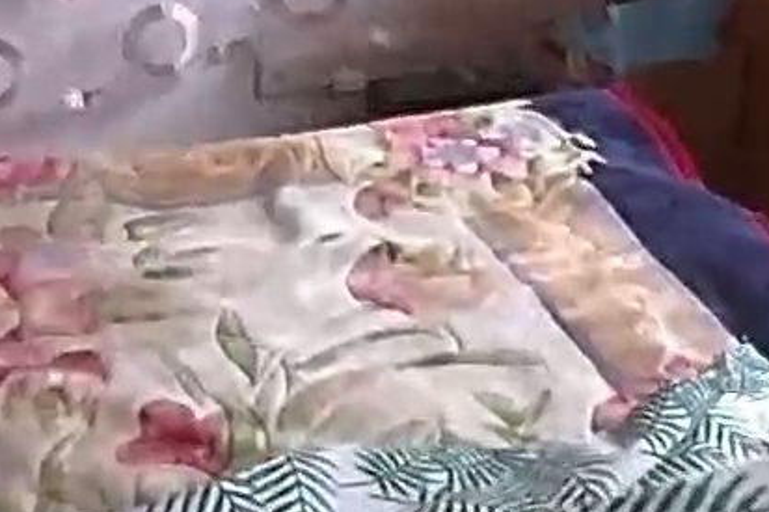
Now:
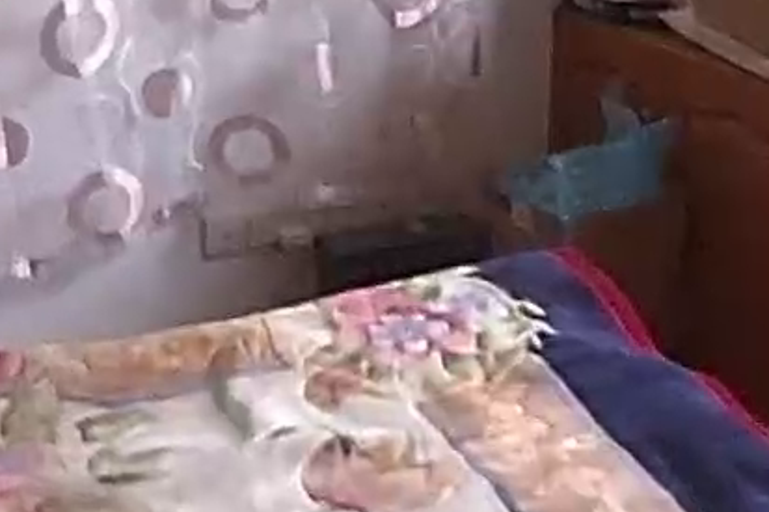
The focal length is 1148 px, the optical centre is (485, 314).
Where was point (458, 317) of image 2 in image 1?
[510, 144]
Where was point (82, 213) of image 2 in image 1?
[138, 45]
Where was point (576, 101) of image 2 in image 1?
out of view
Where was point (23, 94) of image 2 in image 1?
out of view
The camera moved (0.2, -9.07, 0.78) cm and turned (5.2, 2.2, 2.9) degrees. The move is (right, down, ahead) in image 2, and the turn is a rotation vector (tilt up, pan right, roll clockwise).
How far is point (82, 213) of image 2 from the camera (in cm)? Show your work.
In image 1: (138, 45)
Lens distortion: too large to triangulate
Depth ≈ 200.4 cm
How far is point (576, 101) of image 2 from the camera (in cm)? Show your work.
In image 1: out of view, so can't triangulate
Depth ≈ 228.8 cm
